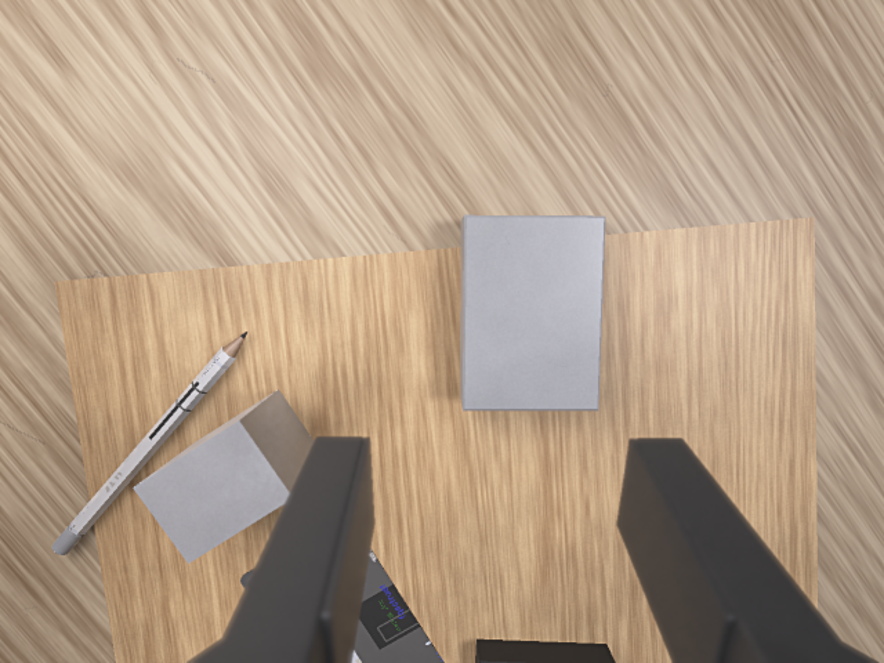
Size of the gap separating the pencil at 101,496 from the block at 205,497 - 0.9 cm
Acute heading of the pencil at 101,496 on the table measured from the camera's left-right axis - 48 deg
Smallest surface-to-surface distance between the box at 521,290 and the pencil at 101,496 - 8.3 cm
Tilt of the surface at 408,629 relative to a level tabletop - 0 deg
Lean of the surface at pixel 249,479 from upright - 90 deg
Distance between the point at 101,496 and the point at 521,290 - 18.3 cm
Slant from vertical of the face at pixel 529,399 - 90 deg
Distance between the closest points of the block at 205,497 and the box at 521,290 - 6.1 cm
